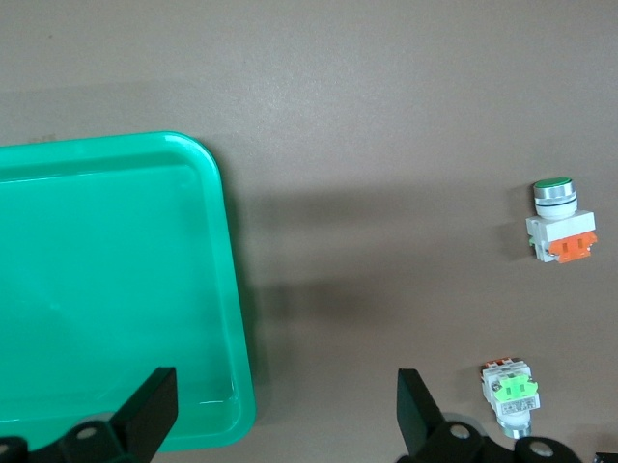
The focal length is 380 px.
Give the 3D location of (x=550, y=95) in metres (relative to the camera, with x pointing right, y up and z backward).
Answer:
(0.184, 0.108, -0.285)

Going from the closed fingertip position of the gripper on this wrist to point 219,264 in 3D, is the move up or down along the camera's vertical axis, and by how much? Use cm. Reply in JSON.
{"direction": "up", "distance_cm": 4.0}

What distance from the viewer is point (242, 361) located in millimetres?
300

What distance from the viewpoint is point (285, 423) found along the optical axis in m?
0.348

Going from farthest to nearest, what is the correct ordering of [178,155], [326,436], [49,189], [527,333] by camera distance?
[326,436] → [527,333] → [49,189] → [178,155]

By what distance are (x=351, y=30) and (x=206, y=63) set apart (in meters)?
0.110

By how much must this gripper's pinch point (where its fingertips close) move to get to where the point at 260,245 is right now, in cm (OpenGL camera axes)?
(-3.2, 5.4, -14.5)

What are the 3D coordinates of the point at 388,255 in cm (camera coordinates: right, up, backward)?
(6.4, -1.6, -31.3)

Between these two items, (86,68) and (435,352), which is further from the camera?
(435,352)

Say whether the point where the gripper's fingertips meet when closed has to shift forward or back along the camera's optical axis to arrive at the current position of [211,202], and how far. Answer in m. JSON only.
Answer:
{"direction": "forward", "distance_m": 0.108}

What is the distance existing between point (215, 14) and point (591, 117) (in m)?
0.297

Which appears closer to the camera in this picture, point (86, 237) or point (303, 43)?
point (303, 43)

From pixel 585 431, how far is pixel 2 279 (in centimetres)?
54.4

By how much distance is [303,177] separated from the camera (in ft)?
0.975

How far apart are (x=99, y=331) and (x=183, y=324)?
0.074 meters

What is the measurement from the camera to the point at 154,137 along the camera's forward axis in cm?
26.3

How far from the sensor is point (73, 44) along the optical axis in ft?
0.900

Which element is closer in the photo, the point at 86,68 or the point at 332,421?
the point at 86,68

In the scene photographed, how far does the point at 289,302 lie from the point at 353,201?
0.335 feet

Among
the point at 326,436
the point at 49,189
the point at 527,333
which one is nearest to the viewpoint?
the point at 49,189

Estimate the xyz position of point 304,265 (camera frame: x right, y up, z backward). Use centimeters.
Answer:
(-0.6, -2.5, -31.4)

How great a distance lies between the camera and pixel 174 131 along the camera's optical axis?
0.878ft

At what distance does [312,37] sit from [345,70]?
0.034 m

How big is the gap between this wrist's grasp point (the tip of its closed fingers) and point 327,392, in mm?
196

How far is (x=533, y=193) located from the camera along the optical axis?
302 millimetres

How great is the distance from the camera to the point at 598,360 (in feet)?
1.106

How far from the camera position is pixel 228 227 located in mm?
278
